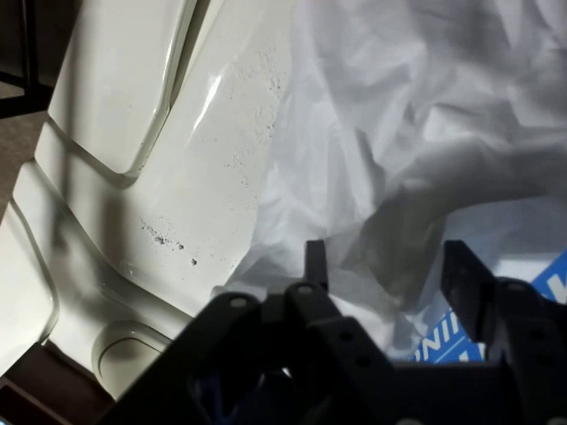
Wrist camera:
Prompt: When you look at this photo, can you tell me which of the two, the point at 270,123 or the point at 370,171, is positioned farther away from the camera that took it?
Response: The point at 270,123.

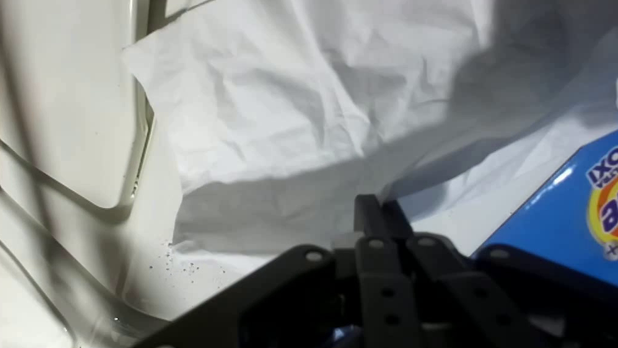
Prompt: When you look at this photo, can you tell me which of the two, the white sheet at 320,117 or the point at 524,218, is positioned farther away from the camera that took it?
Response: The point at 524,218.

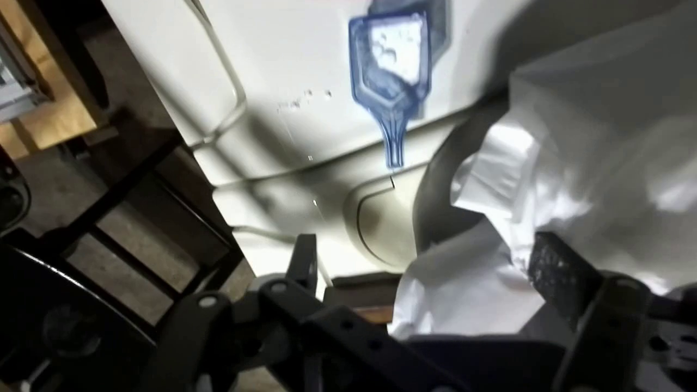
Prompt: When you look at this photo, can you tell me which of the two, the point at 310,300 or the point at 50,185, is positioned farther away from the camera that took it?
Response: The point at 50,185.

